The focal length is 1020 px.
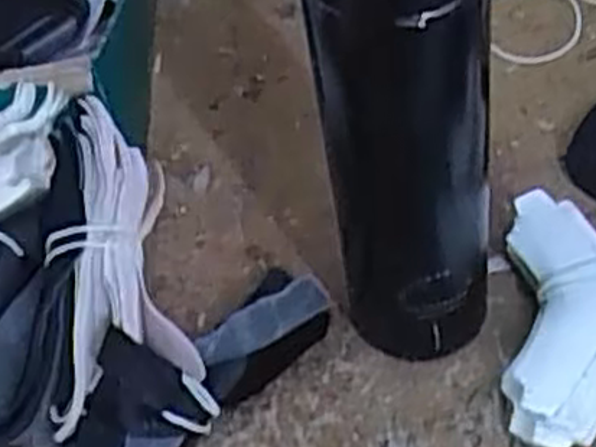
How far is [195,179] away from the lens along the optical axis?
0.56 meters

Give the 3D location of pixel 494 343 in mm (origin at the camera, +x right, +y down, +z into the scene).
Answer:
(90, 55, 463)

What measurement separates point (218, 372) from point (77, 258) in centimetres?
7.8

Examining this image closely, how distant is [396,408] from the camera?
1.461 feet

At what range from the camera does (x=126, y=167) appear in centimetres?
46.5

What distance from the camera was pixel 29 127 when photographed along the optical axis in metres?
0.48

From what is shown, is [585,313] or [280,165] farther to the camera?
[280,165]

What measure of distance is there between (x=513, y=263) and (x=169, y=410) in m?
0.18

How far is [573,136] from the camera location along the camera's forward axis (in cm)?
53.3

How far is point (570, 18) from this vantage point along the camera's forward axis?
0.60 m

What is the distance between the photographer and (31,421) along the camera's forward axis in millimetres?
439

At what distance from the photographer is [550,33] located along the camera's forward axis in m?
0.60

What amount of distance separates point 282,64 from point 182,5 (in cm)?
9.4

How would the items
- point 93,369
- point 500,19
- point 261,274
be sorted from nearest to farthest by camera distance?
1. point 93,369
2. point 261,274
3. point 500,19

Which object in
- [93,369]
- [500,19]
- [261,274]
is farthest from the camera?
[500,19]

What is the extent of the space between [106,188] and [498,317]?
0.616 ft

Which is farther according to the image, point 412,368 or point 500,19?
point 500,19

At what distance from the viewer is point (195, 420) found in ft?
1.46

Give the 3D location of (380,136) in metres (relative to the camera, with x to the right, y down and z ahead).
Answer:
(0.035, -0.037, 0.426)

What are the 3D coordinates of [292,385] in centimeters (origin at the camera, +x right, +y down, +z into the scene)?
(-0.2, 7.3, 46.1)

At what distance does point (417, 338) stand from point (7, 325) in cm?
17.3

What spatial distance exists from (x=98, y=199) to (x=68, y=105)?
0.05 meters

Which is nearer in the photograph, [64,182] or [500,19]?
[64,182]
